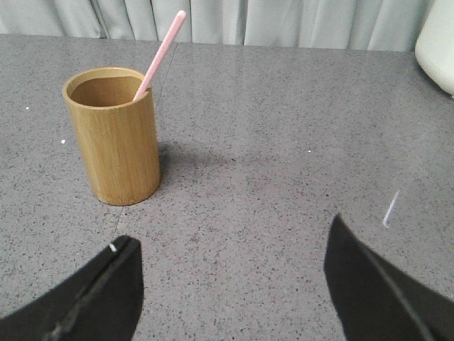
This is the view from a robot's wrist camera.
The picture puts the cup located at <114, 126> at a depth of 12.8 inches.
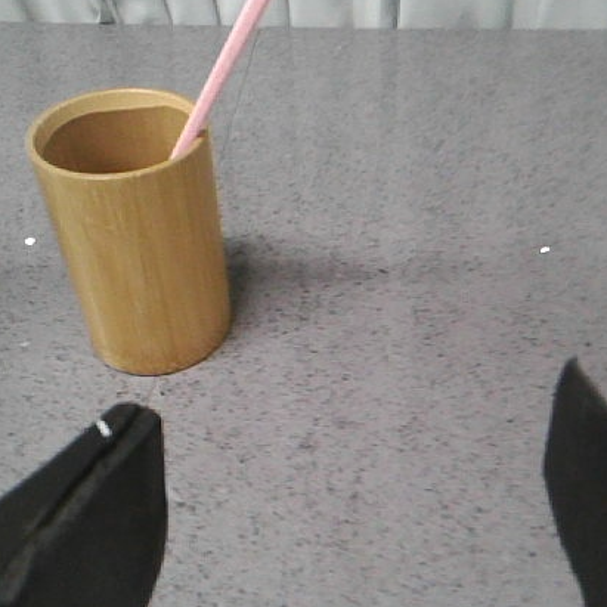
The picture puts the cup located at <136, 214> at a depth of 12.8 inches.
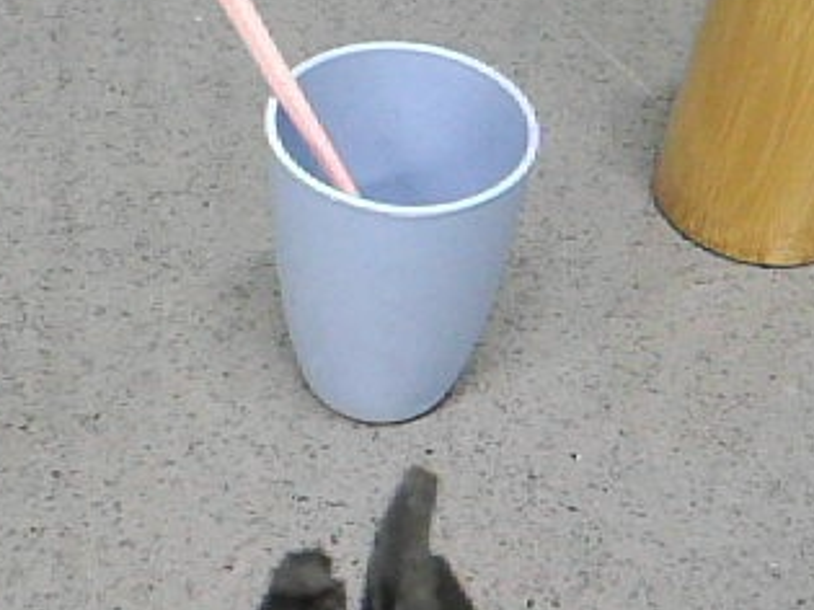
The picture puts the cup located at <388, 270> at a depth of 13.9 inches.
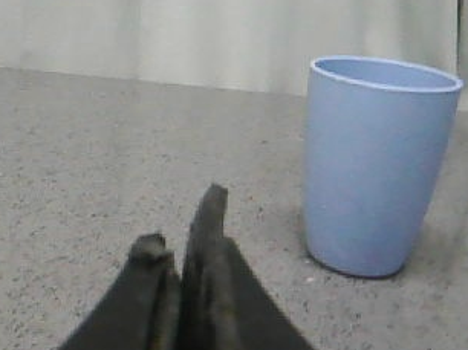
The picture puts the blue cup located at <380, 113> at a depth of 14.3 inches.
